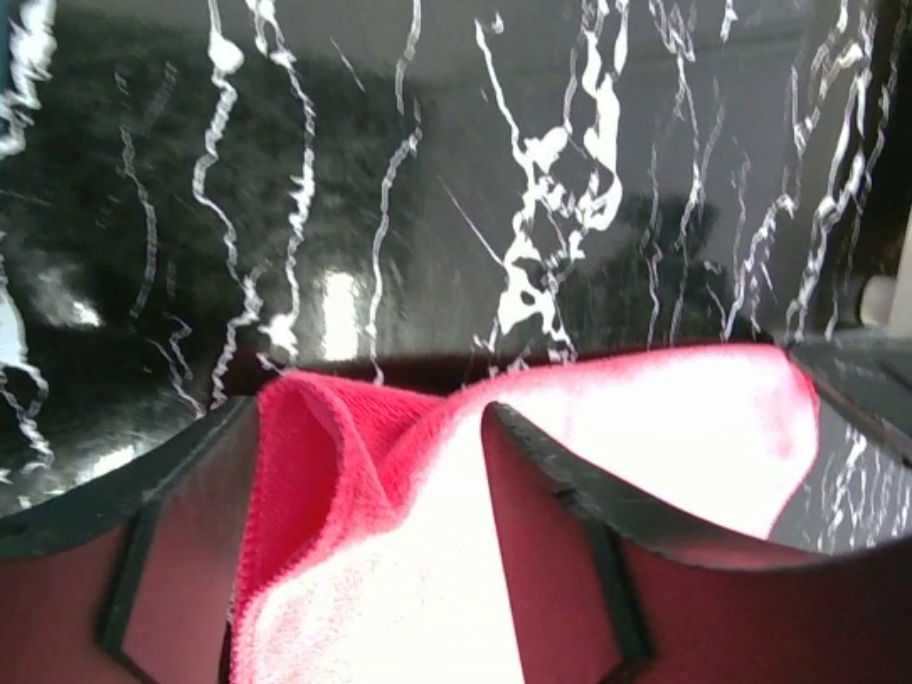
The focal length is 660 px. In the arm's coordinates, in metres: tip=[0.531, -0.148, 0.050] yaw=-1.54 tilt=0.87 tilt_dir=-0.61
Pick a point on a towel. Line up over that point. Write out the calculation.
Towel: at (376, 624)
Where the gripper would land: (328, 402)
Gap right in the image ~ 0.031 m
Gap up in the image ~ -0.089 m
Image right, in the arm's axes = (cos(yaw), sin(yaw)) = (cos(-1.54), sin(-1.54)) = (0.031, -1.000)
Image up, in the arm's axes = (-sin(yaw), cos(yaw)) = (1.000, 0.031)
Move = gap right * image right + gap up * image up = 0.031 * (0.031, -1.000) + (-0.089) * (1.000, 0.031) = (-0.088, -0.034) m
Target = tip + move = (0.531, -0.148) + (-0.088, -0.034) = (0.443, -0.182) m
Length of the move = sqrt((-0.088)**2 + (-0.034)**2) = 0.094 m
Lined up already (within 0.02 m)? 0.094 >= 0.02, so no
